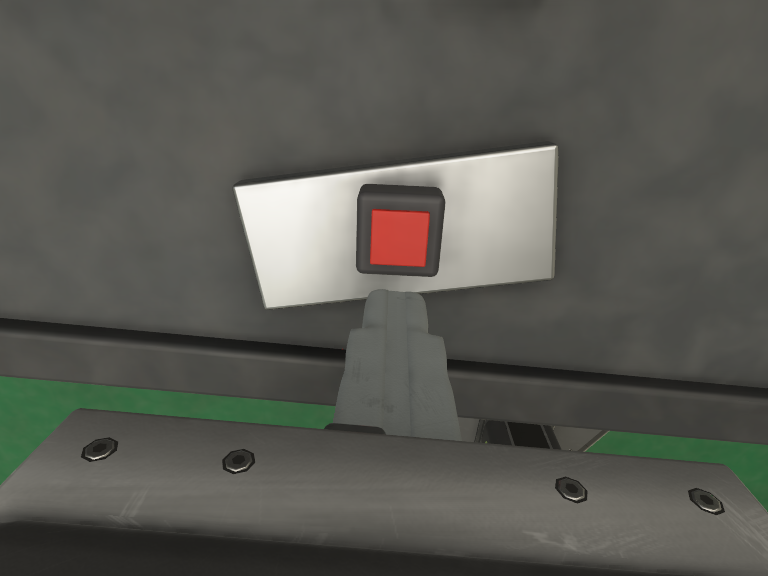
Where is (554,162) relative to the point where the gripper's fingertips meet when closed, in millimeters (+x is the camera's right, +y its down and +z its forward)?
(88, -77, 77)

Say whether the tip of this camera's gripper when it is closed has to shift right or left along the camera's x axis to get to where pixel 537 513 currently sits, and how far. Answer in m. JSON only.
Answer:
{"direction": "right", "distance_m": 0.018}

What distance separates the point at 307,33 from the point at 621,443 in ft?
5.204

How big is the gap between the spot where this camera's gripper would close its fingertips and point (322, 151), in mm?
133

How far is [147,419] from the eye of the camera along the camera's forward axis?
0.242 ft

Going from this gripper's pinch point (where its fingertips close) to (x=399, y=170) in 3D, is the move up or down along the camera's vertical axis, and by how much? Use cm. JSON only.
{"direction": "up", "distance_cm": 7.4}

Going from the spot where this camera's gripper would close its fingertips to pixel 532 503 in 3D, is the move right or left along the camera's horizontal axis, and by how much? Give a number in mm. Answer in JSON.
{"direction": "right", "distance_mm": 18}

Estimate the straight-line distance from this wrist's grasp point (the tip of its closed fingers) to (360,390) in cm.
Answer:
6.1

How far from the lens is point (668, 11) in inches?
8.82

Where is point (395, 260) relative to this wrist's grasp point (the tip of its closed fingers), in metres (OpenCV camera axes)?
(0.002, -0.024, 0.072)

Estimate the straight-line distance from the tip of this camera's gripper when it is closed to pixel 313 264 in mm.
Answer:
117

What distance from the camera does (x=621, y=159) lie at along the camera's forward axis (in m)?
0.254

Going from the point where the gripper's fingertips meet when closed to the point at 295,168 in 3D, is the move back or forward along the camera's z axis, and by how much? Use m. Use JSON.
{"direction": "forward", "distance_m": 0.097}

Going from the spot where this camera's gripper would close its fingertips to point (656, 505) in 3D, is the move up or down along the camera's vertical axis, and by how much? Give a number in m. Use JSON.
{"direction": "down", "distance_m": 0.023}

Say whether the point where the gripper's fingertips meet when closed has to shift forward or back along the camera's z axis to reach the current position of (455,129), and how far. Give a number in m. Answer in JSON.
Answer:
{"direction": "forward", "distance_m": 0.086}

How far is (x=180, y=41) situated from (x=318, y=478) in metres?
0.249

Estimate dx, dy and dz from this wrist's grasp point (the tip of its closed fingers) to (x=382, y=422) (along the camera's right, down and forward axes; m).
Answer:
(-0.004, 0.019, -0.067)

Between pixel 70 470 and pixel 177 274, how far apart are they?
0.806ft

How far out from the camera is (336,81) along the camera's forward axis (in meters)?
0.241

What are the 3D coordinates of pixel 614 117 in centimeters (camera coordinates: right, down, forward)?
(12.5, -9.3, 24.5)
